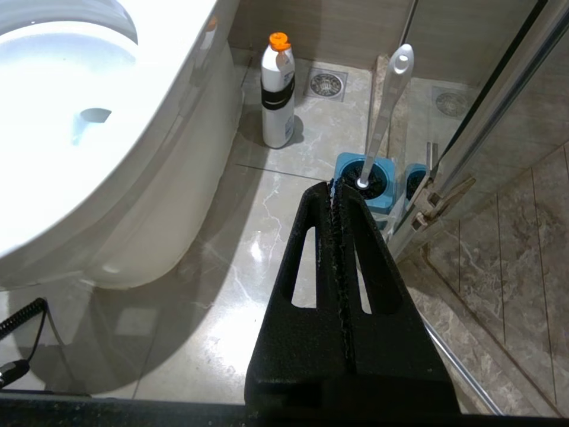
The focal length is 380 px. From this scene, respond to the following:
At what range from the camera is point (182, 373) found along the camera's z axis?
65.0cm

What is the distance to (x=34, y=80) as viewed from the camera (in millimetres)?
564

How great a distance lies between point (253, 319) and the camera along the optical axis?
686 mm

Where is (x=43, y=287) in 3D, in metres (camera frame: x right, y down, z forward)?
(-0.455, 0.139, 0.725)

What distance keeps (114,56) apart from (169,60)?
17.4 centimetres

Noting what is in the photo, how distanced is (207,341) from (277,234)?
23.7 centimetres

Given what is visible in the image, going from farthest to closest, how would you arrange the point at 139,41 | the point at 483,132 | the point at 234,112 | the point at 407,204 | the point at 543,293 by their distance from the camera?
the point at 234,112 > the point at 543,293 > the point at 407,204 > the point at 139,41 > the point at 483,132

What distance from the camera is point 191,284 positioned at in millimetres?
716

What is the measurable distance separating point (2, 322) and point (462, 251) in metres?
0.85

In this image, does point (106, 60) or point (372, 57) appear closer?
point (106, 60)

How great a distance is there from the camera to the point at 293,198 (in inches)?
31.34

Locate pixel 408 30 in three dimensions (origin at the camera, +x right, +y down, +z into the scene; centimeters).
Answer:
(26.2, -38.8, 80.3)

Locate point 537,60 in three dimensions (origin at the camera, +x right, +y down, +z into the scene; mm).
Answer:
(179, -108, 266)

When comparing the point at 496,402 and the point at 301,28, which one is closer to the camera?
the point at 496,402

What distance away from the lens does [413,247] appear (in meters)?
0.58

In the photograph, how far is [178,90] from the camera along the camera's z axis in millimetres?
438

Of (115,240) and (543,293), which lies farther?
(543,293)

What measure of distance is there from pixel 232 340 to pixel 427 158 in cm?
44.3

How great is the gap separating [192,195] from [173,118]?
27.3 centimetres

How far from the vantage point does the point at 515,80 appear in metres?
0.29

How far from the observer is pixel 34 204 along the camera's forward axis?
0.35m

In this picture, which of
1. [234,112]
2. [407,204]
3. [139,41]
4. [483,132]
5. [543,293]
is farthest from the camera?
[234,112]

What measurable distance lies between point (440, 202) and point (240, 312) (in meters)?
0.41
